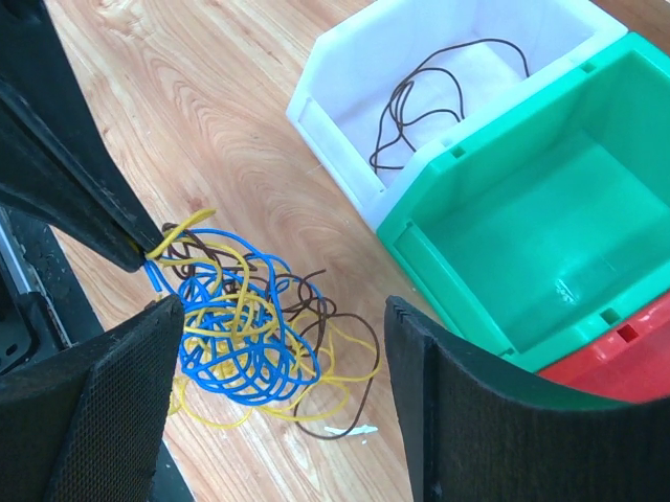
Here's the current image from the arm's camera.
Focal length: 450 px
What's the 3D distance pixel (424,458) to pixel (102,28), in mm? 518
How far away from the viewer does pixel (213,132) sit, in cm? 38.5
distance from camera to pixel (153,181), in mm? 377
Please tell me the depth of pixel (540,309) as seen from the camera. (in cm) 29.8
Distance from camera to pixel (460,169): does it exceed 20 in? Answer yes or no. No
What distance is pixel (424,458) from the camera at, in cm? 10.1
